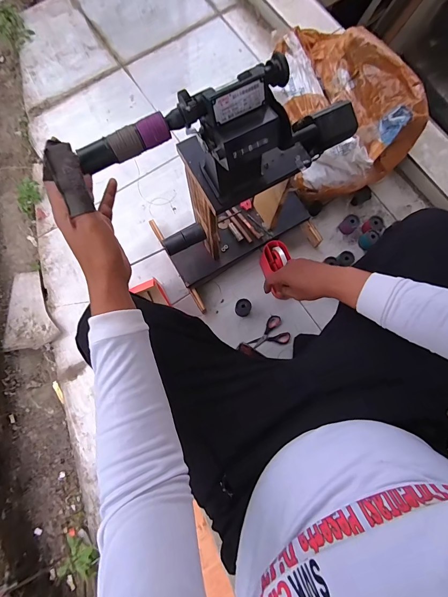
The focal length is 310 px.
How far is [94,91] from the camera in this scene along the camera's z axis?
1.028 meters

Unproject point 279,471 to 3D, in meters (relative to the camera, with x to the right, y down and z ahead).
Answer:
(0.073, 0.227, 0.400)

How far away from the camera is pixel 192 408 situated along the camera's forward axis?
0.504 m

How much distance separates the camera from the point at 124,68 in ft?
3.450

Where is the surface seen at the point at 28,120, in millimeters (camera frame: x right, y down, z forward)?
(-651, -592, 1019)

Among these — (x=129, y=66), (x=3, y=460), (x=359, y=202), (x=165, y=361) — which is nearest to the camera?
(x=165, y=361)

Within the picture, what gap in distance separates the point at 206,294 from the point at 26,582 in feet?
2.651

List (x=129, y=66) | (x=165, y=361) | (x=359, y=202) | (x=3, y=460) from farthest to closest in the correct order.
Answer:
(x=129, y=66)
(x=359, y=202)
(x=3, y=460)
(x=165, y=361)

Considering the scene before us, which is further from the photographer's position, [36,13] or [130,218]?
[36,13]

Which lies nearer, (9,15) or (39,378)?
(39,378)

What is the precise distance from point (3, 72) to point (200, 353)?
4.246 ft

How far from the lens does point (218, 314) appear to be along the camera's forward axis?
876mm

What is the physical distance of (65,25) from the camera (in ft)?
3.555

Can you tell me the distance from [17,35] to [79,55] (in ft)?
0.804

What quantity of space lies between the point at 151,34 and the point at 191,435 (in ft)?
4.344

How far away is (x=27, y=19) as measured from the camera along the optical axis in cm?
111.1

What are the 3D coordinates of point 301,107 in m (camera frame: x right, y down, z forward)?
(0.209, -0.511, 0.819)

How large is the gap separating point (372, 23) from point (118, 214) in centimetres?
166.8

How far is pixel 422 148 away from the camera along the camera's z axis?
3.038 feet

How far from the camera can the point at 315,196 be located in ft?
2.888

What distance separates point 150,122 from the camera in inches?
14.06

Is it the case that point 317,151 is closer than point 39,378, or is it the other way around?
point 317,151

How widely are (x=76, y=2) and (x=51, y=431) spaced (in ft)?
4.808
